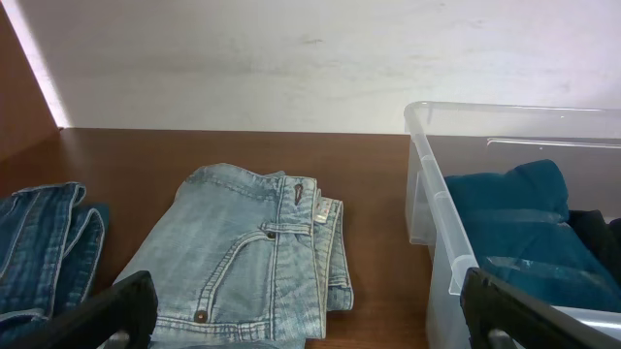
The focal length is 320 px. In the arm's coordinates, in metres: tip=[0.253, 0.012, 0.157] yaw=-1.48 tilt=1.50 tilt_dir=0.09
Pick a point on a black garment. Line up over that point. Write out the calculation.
Black garment: pixel (594, 232)
Spot straight below the gripper: below the image
Gap right in the image ≈ 0.227 m
Gap up in the image ≈ 0.127 m
Image right, in the arm's axes = (cos(yaw), sin(yaw)) = (cos(-1.48), sin(-1.48)) = (0.091, -0.996)
Image up, in the arm's axes = (-sin(yaw), cos(yaw)) = (0.996, 0.091)
Move = gap right × image right + gap up × image up = 0.227 × (0.091, -0.996) + 0.127 × (0.996, 0.091) = (0.147, -0.215) m
New position = tip + move = (0.253, 0.012) + (0.147, -0.215) = (0.400, -0.203) m
Length of the move = √(0.147² + (-0.215)²) = 0.260 m
Already lined up (within 0.02 m)? 0.260 ≥ 0.02, so no
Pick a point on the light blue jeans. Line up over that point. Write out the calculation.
Light blue jeans: pixel (238, 253)
Spot straight below the gripper: below the image
Gap right in the image ≈ -0.068 m
Gap up in the image ≈ 0.156 m
Image right, in the arm's axes = (cos(yaw), sin(yaw)) = (cos(-1.48), sin(-1.48)) = (0.091, -0.996)
Image up, in the arm's axes = (-sin(yaw), cos(yaw)) = (0.996, 0.091)
Move = gap right × image right + gap up × image up = -0.068 × (0.091, -0.996) + 0.156 × (0.996, 0.091) = (0.149, 0.082) m
New position = tip + move = (0.253, 0.012) + (0.149, 0.082) = (0.402, 0.094) m
Length of the move = √(0.149² + 0.082²) = 0.170 m
Already lined up (within 0.02 m)? 0.170 ≥ 0.02, so no
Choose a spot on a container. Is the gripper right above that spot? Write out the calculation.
Container: pixel (473, 139)
Spot straight below the gripper: below the image
Gap right in the image ≈ 0.187 m
Gap up in the image ≈ 0.267 m
Image right, in the arm's axes = (cos(yaw), sin(yaw)) = (cos(-1.48), sin(-1.48)) = (0.091, -0.996)
Image up, in the arm's axes = (-sin(yaw), cos(yaw)) = (0.996, 0.091)
Move = gap right × image right + gap up × image up = 0.187 × (0.091, -0.996) + 0.267 × (0.996, 0.091) = (0.283, -0.162) m
New position = tip + move = (0.253, 0.012) + (0.283, -0.162) = (0.536, -0.150) m
Length of the move = √(0.283² + (-0.162)²) = 0.326 m
Lined up (within 0.02 m)? 0.326 ≥ 0.02, so no
